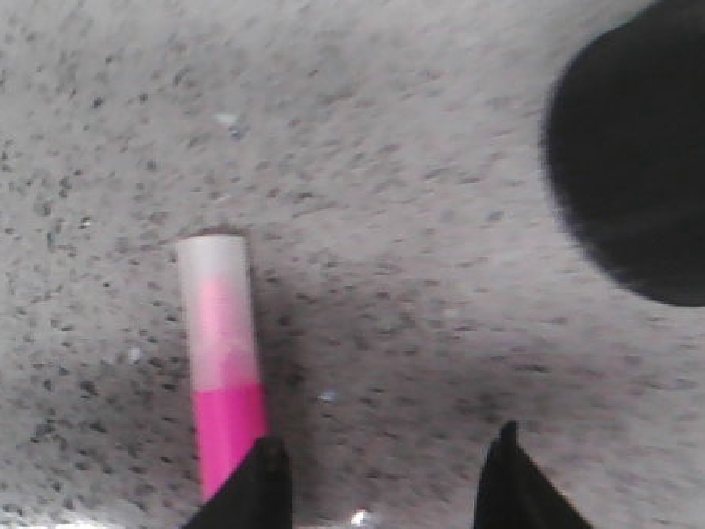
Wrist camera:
1. Taking 8 cm as the threshold, is the spot at pixel (488, 436) beyond it from the camera?
yes
2. What is the distance between the camera and the spot at pixel (612, 266)? Reply in plain English.
Seen from the camera, the spot at pixel (612, 266) lies at a depth of 20.3 cm.
3. Compare the spot at pixel (623, 511) with the spot at pixel (630, 99): which one is closer to the camera? Reply in plain English.
Of the spot at pixel (630, 99) and the spot at pixel (623, 511), the one nearer the lens is the spot at pixel (630, 99).
4. What distance is the spot at pixel (2, 184) from the camera at? Reply in plain English.
From the viewpoint of this photo, the spot at pixel (2, 184) is 18.5 cm away.
5. How far back from the lens is the spot at pixel (488, 428)? Reply in plain English.
The camera is separated from the spot at pixel (488, 428) by 19.8 cm.
6. Camera-to-spot at pixel (41, 291) range? Reply in plain English.
By my estimate, the spot at pixel (41, 291) is 18.3 cm from the camera.
7. Next, the distance between the spot at pixel (630, 99) and the spot at pixel (488, 436). Reply in plain English.
Straight-line distance, the spot at pixel (630, 99) to the spot at pixel (488, 436): 9.0 cm.
